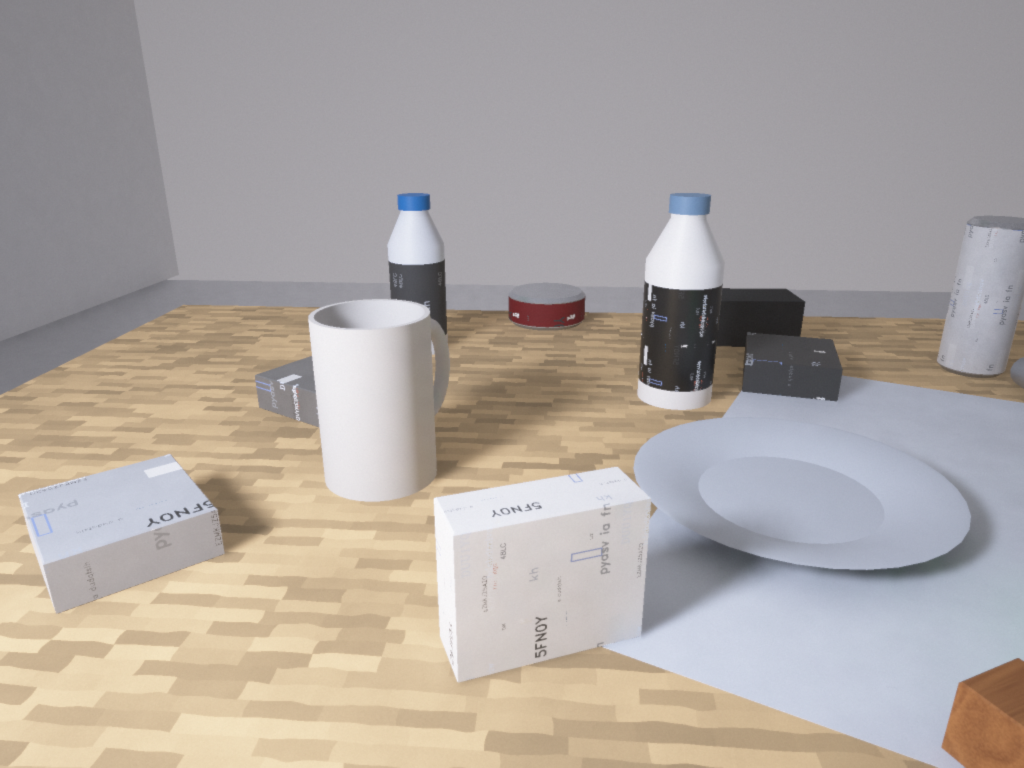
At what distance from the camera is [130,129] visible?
187.80 inches

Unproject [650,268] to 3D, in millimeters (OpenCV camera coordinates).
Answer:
(105, -88, 548)

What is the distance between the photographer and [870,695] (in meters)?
0.289

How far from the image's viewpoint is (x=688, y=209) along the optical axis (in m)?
0.528

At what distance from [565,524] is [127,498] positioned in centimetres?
24.3

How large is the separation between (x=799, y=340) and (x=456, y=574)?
0.473m

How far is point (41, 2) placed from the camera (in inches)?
157.01

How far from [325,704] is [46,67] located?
491.1cm

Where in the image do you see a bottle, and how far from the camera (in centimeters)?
[418, 258], 66.2 centimeters

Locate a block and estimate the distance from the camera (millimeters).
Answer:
[758,314], 707 millimeters

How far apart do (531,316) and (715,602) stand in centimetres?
46.6

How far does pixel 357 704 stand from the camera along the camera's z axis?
11.22 inches

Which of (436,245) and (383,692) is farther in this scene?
(436,245)

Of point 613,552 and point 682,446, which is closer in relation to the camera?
point 613,552

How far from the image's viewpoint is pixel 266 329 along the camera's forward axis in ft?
2.560

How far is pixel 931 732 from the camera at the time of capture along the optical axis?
27.1 centimetres

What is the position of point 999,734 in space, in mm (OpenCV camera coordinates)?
(163, 117, 242)

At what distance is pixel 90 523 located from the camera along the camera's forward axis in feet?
1.174

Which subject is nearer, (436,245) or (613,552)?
(613,552)
